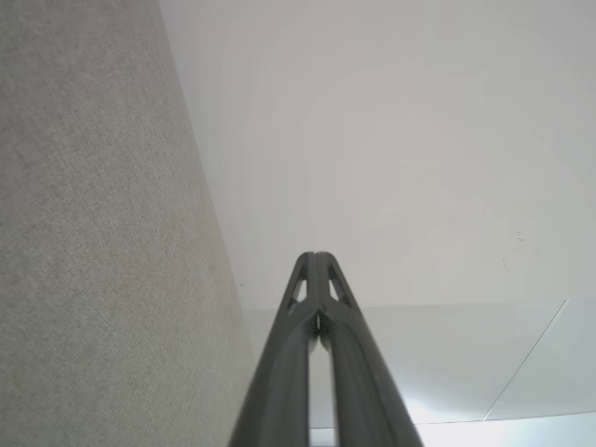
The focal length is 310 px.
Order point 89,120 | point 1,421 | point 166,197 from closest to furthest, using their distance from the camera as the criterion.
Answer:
point 1,421 < point 89,120 < point 166,197

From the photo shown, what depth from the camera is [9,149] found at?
143 millimetres

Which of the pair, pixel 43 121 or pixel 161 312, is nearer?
pixel 43 121

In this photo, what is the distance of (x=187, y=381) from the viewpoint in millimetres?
305

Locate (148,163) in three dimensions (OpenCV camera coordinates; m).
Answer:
(-0.123, -0.050, 0.255)

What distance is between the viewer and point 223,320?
0.42m

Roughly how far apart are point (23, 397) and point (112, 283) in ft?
0.24

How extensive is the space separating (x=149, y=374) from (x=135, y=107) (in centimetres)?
20.8

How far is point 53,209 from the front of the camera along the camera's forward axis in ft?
0.55

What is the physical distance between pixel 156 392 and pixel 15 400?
120mm

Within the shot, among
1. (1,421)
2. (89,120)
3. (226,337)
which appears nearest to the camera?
(1,421)

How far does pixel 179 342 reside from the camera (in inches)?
11.45

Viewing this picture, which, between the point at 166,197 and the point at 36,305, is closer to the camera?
the point at 36,305

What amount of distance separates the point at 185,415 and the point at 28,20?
32.1 centimetres

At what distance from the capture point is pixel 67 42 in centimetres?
17.6

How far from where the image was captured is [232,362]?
17.72 inches

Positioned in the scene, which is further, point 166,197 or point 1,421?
point 166,197

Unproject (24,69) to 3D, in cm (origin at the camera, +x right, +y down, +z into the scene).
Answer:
(-13.6, -7.6, 14.9)

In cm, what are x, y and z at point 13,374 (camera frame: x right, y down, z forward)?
(-13.3, 7.1, 14.5)

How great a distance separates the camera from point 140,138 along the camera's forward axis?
245mm

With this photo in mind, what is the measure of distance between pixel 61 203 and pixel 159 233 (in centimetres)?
9.7

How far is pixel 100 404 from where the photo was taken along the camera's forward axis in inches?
7.69
